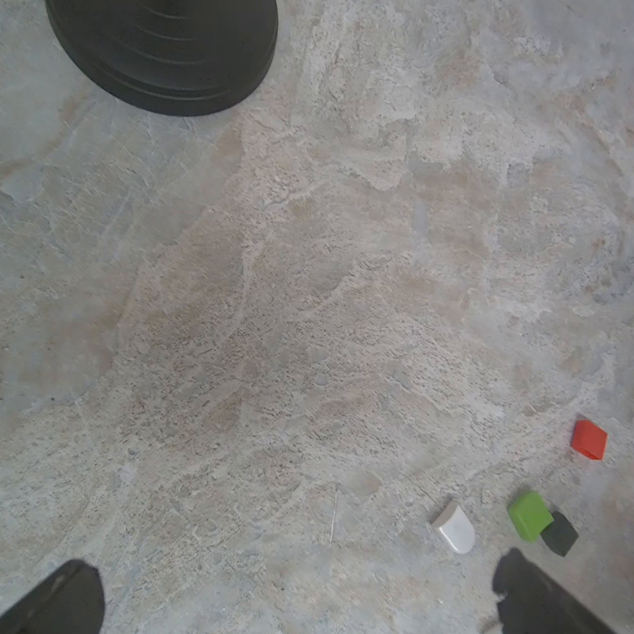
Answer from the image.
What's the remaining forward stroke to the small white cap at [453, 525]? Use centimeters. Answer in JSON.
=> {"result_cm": 8.2}
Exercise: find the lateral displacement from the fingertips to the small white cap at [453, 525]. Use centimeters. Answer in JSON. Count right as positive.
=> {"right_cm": 7.3}
